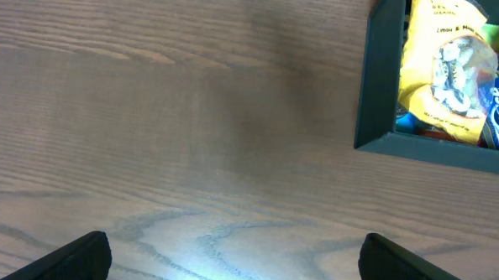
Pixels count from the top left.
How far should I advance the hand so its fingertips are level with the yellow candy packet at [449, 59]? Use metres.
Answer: 0.204 metres ahead.
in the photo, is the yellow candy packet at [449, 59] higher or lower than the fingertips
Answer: In the photo, the yellow candy packet at [449, 59] appears higher than the fingertips.
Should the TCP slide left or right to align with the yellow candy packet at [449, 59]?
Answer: Going by the photo, right.
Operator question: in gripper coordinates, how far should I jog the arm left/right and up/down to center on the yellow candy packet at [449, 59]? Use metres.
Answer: It's 0.211 metres right and 0.038 metres up.
